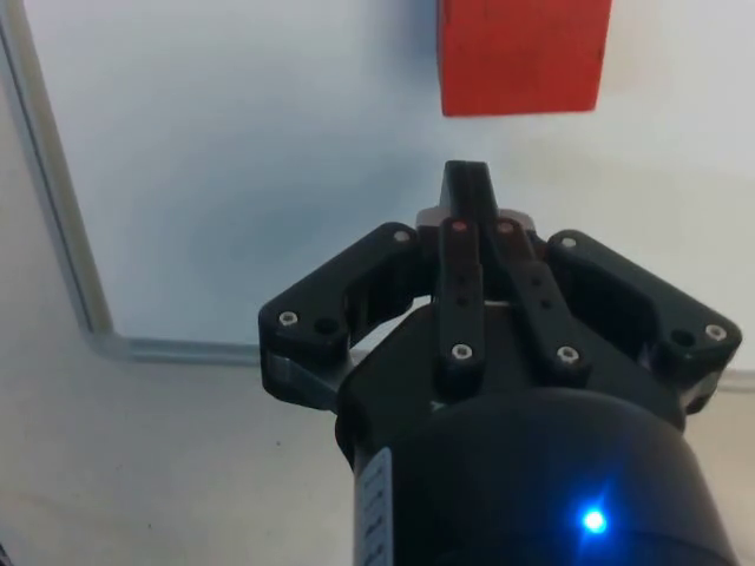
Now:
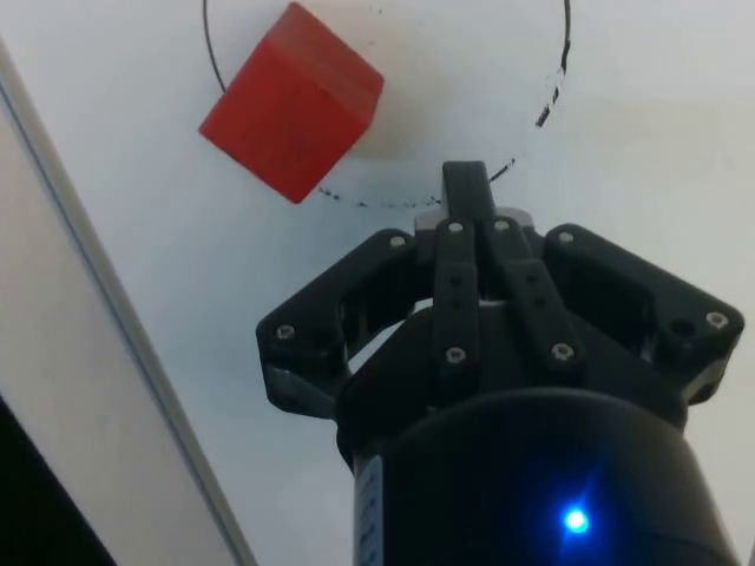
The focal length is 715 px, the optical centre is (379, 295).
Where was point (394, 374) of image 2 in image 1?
moved
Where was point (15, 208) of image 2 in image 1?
out of view
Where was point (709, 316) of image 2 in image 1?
moved
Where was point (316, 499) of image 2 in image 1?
[214, 153]
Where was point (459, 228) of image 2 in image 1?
moved
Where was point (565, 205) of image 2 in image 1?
out of view
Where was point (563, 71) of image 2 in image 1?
out of view
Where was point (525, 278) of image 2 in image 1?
moved
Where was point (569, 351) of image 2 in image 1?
moved
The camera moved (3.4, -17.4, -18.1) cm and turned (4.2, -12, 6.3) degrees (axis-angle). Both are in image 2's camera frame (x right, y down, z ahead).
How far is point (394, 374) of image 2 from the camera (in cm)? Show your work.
Match in image 1: it moved, so can't triangulate
Depth by eye ~ 14.8 cm
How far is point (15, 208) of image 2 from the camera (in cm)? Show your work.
Match in image 1: out of view, so can't triangulate
Depth by eye ~ 37.2 cm
